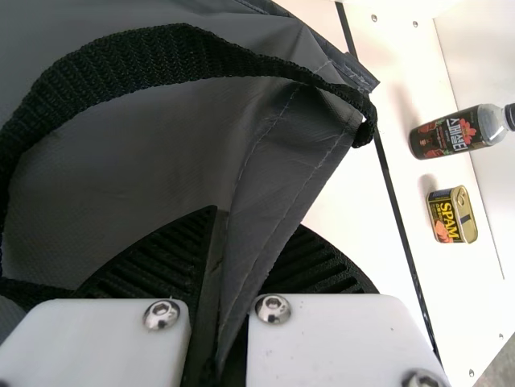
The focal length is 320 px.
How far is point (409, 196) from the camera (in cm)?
53.3
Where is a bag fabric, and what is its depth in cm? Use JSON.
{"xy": [233, 122], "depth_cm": 26.5}
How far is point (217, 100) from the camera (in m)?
0.264
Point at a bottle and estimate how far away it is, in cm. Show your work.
Location: (475, 128)
Edge pixels: (459, 111), (469, 151)
Apparent size = √((469 − 459)² + (151 − 111)²) = 41 px
Real size ≈ 6.4 cm
Distance from the camera = focal length × real size / apparent size = 320 × 6.4 / 41 = 50.0 cm
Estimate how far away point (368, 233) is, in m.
0.465
